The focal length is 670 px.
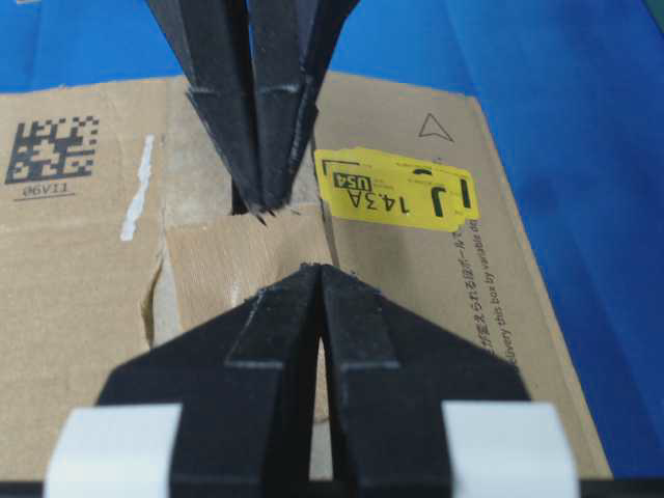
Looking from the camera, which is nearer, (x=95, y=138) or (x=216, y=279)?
(x=216, y=279)

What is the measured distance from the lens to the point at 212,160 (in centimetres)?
23.5

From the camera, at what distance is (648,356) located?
0.34 m

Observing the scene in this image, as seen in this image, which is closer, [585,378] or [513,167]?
[585,378]

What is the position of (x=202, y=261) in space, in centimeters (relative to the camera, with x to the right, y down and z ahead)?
(-3.9, 0.1, 20.8)

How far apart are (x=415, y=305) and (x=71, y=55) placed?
1.169 ft

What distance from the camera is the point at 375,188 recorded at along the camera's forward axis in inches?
9.16

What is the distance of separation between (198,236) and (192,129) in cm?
5.1

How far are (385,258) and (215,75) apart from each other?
0.09 metres

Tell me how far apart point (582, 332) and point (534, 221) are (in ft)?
0.24

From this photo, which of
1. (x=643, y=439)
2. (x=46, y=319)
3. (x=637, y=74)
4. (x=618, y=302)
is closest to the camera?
(x=46, y=319)

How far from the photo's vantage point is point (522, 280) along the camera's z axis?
225mm

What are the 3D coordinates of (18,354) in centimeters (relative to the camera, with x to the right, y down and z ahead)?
(-8.9, 2.8, 19.3)

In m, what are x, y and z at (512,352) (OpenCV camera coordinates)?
(0.056, 0.029, 0.206)

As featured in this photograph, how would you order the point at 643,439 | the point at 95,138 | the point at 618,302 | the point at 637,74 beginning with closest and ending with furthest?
the point at 95,138, the point at 643,439, the point at 618,302, the point at 637,74

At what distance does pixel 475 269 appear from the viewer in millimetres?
224

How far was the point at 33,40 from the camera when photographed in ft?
1.52

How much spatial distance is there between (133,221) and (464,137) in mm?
130

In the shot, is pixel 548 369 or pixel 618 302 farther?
pixel 618 302

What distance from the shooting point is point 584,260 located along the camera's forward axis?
368mm

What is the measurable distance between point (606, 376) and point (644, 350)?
0.03 m

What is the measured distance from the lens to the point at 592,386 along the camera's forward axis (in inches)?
12.71

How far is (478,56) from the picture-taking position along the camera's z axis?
469mm
